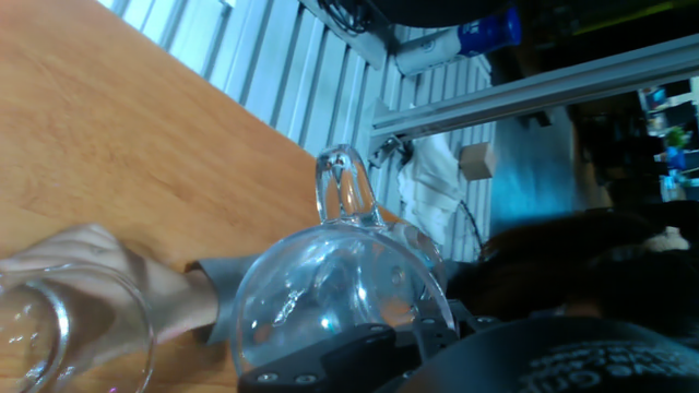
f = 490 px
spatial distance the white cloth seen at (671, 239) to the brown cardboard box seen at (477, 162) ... 16 inches.
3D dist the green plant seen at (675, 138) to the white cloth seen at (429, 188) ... 160 inches.
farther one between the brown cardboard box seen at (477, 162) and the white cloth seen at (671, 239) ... The brown cardboard box.
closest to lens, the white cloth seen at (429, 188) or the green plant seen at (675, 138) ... The white cloth.
